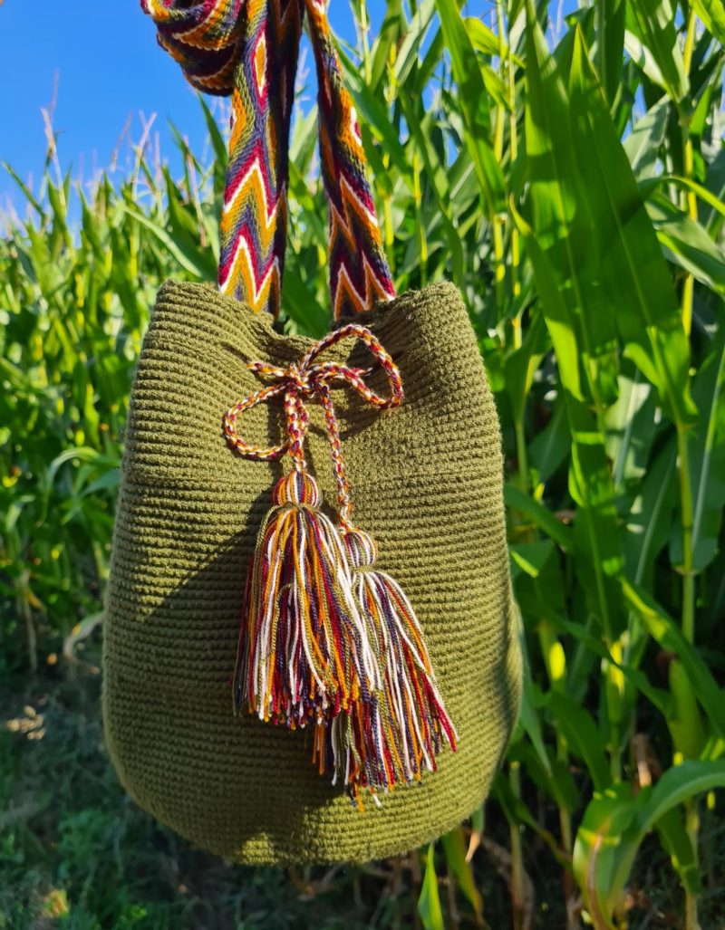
dist the tied bow at (318, 388) to the tassel at (402, 695)? No need to be exact.

17 cm

For a two-finger grasp, how wide is the tied bow? No need to be exact.

10 cm

How much length does the tassel at (402, 695) have? No need to be exact.

12 cm

I'd like to know the width of the bag body. No need to be exact.

21 cm

